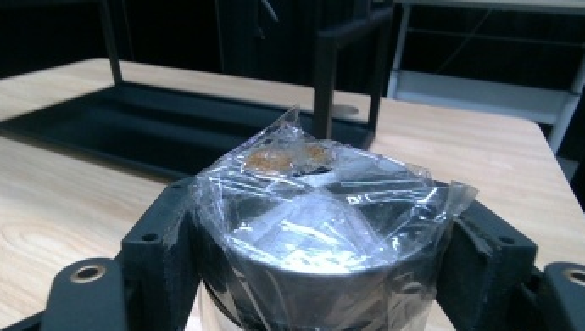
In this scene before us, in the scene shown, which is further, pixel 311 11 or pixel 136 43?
pixel 311 11

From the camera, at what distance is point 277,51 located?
2.08m

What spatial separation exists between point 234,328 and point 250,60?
182.6cm

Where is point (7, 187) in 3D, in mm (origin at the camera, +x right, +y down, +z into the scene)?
(-272, 21, 338)

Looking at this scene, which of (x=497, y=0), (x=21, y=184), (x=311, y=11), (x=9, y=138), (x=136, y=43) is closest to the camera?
(x=21, y=184)

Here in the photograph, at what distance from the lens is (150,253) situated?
0.07 m

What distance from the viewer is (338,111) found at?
50.3 centimetres

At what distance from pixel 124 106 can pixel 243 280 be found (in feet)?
1.63

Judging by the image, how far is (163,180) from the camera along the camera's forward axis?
353mm

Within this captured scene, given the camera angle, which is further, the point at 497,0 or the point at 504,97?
the point at 504,97

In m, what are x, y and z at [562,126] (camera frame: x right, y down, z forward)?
(1.153, -0.166, 1.621)

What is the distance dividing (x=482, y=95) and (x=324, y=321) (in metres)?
1.91

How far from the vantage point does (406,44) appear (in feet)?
6.12

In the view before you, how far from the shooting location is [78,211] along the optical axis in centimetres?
30.9

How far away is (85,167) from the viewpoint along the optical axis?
38.1 cm

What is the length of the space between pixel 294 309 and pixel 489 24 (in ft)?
6.43

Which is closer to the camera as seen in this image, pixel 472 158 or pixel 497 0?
pixel 472 158

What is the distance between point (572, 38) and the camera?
5.240 feet

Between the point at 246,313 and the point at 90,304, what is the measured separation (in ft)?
0.09

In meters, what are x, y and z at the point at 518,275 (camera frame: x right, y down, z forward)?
(0.042, 0.021, 0.070)

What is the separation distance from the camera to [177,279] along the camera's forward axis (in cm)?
7.3

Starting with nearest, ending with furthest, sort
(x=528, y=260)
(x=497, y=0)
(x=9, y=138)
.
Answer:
(x=528, y=260), (x=9, y=138), (x=497, y=0)

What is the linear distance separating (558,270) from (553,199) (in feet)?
1.14
